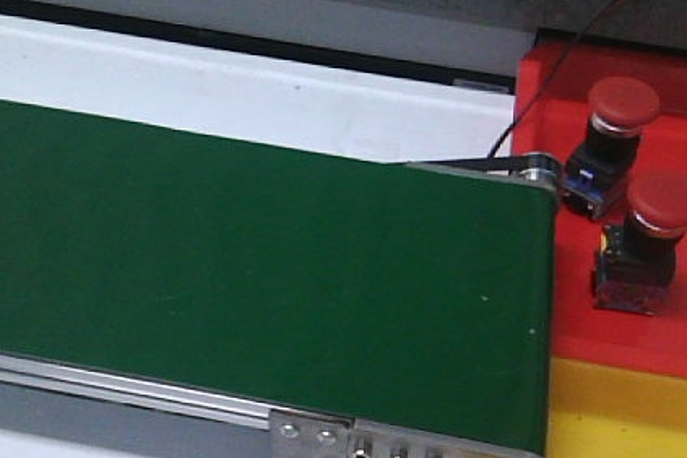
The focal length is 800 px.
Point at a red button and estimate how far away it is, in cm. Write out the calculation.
Location: (624, 101)
Opposite edges: (590, 103), (658, 103)
Apparent size = 658 - 590 = 68 px
True size ~ 3.5 cm
Distance = focal length * true size / apparent size = 800 * 3.5 / 68 = 41.2 cm
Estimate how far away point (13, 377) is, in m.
0.338
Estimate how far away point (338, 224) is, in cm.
38.0
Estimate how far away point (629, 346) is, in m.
0.391
